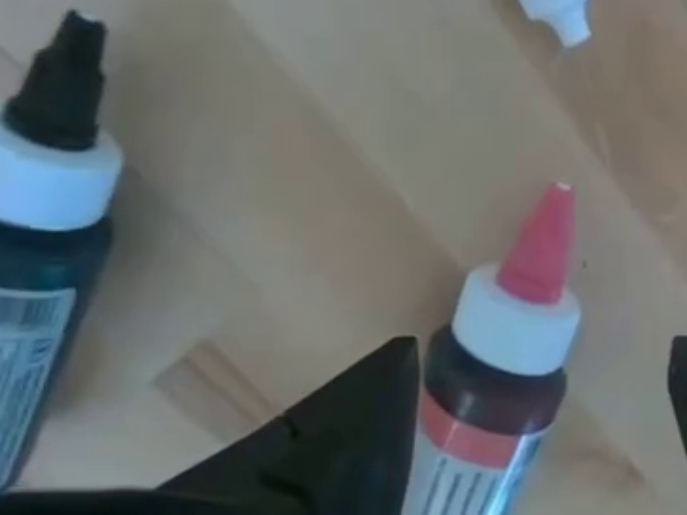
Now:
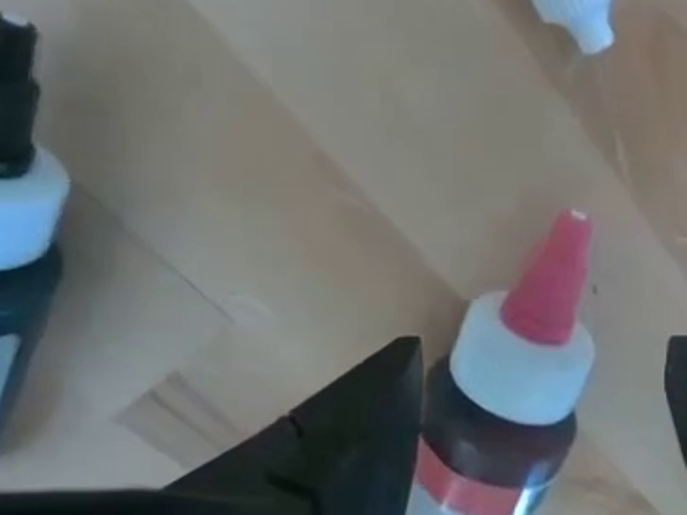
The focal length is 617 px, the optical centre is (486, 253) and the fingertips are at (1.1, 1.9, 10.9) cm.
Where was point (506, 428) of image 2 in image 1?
[502, 379]
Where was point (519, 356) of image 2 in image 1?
[514, 315]
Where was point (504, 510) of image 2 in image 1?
[502, 456]
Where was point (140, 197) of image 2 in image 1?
[183, 177]
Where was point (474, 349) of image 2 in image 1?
[473, 312]
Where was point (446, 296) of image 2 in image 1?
[446, 266]
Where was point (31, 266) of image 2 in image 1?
[90, 228]
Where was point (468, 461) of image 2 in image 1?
[469, 409]
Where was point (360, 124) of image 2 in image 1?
[373, 110]
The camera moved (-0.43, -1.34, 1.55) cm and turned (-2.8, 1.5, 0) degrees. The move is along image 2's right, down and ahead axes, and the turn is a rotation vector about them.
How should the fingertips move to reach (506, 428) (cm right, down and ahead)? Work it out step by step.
In image 1: (502, 379)
Lens distortion: small
Corrected for the turn = (502, 379) rotated by (2.8, -1.5, 0) degrees = (486, 348)
Disparity in y = 348 - 428 = -80 px
Pixels from centre = 348 - 253 = 95 px
Depth = (focal length × move down - pixels from centre × move ahead) / disparity = (617 × (-1.34) - 95 × 1.55) / (-80) = (-826.78 - 147.25) / (-80) = -974.03 / (-80) = 12.2 cm
Right of the camera = (x - centre x) × depth / focal length = (506 - 486) × 12.2 / 617 = 0.4 cm
Down from the camera = (y - centre y) × depth / focal length = (428 - 253) × 12.2 / 617 = 3.5 cm
Offset = (right, down, depth) - fingertips = (0.4, 3.5, 12.2) - (1.1, 1.9, 10.9) = (-0.7, 1.6, 1.3) cm
Would the fingertips close on that exact spot? no
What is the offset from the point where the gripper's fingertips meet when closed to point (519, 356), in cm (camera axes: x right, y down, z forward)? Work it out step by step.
In image 1: (514, 315)
Lens distortion: small
Corrected for the turn = (514, 315) rotated by (2.8, -1.5, 0) degrees = (498, 285)
Disparity in y = 285 - 356 = -71 px
Pixels from centre = 285 - 253 = 32 px
Depth = (focal length × move down - pixels from centre × move ahead) / disparity = (617 × (-1.34) - 32 × 1.55) / (-71) = (-826.78 - 49.6) / (-71) = -876.38 / (-71) = 12.3 cm
Right of the camera = (x - centre x) × depth / focal length = (519 - 486) × 12.3 / 617 = 0.7 cm
Down from the camera = (y - centre y) × depth / focal length = (356 - 253) × 12.3 / 617 = 2.1 cm
Offset = (right, down, depth) - fingertips = (0.7, 2.1, 12.3) - (1.1, 1.9, 10.9) = (-0.4, 0.2, 1.4) cm
Would the fingertips close on that exact spot? maybe
